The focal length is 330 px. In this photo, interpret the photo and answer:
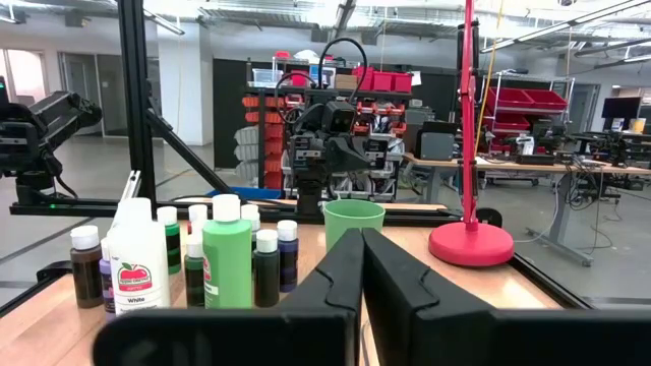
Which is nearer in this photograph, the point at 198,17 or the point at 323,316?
the point at 323,316

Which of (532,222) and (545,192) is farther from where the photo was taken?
(545,192)

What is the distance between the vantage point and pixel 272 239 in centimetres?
41.2

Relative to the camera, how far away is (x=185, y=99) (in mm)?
5075

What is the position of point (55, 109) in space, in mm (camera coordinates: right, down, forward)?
(-598, -168, 718)

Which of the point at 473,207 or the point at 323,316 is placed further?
the point at 473,207

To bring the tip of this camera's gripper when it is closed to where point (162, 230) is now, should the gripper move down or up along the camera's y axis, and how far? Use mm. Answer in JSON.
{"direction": "down", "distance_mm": 26}

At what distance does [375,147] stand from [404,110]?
1.068 ft

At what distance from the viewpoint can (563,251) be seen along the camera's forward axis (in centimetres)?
264.9

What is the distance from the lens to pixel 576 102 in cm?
491.0

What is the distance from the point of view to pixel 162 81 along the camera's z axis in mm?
5032

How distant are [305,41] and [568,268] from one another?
178.32 inches

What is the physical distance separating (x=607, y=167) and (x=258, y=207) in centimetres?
270.5

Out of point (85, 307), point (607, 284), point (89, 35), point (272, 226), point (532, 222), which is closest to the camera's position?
point (85, 307)

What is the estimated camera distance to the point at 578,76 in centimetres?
485.0

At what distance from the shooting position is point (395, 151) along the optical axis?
2.25m

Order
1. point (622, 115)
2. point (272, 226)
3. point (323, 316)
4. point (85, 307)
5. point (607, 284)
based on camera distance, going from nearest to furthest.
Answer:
point (323, 316) < point (85, 307) < point (272, 226) < point (607, 284) < point (622, 115)

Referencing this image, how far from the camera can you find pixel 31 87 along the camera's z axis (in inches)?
182.47

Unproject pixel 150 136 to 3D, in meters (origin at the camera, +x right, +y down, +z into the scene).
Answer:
(-0.371, -0.102, 0.687)

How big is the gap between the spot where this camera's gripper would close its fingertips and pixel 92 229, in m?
0.42

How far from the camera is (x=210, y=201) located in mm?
793

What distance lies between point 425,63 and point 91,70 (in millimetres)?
4965

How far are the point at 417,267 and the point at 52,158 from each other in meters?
0.90

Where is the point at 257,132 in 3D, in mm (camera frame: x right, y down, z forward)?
(-559, -427, 2674)

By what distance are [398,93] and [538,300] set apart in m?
1.89

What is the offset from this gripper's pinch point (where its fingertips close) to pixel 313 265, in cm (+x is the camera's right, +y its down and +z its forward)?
(-3.2, 11.6, 44.0)

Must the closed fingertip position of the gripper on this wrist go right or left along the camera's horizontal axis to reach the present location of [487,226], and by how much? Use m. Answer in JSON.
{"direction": "right", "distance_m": 0.302}
